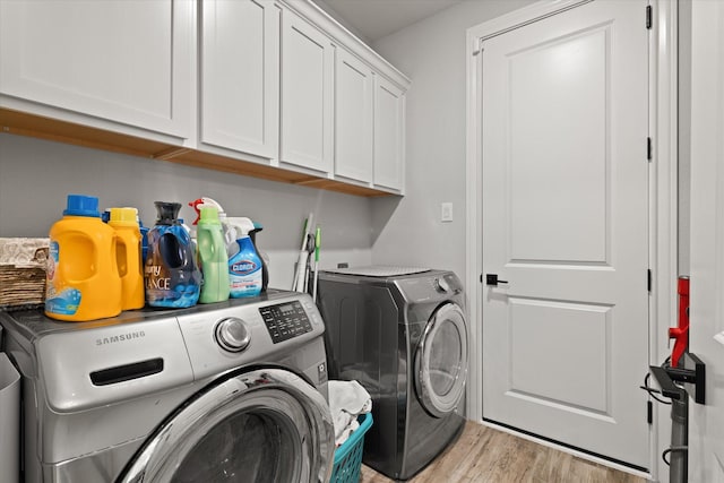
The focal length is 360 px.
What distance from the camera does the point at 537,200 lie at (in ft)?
6.79

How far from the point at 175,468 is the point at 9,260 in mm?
735

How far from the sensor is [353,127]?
6.85 ft

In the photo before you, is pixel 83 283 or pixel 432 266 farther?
pixel 432 266

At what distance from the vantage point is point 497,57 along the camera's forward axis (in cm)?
221

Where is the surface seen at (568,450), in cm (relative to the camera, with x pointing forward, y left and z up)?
(195, -112, -113)

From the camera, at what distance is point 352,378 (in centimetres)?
185

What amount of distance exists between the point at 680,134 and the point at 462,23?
4.62 ft

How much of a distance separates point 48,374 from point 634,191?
2.29 meters

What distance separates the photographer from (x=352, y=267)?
99.0 inches

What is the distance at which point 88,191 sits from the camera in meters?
1.31

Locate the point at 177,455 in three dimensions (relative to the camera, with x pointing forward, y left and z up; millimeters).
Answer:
(812, 418, -483)

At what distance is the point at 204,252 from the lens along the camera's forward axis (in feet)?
3.81

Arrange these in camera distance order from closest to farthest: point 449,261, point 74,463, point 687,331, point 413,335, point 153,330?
point 74,463 < point 153,330 < point 687,331 < point 413,335 < point 449,261

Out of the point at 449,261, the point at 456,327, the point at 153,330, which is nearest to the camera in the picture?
the point at 153,330

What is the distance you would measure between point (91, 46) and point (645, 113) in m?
2.29

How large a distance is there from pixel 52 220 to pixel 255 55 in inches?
38.3

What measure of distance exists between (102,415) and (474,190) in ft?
6.90

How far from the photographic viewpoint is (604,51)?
73.7 inches

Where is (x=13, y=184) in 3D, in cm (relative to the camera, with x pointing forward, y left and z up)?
(115, 111, 18)

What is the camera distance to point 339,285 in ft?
6.27

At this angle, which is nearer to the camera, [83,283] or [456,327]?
[83,283]

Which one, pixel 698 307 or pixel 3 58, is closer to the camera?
pixel 698 307
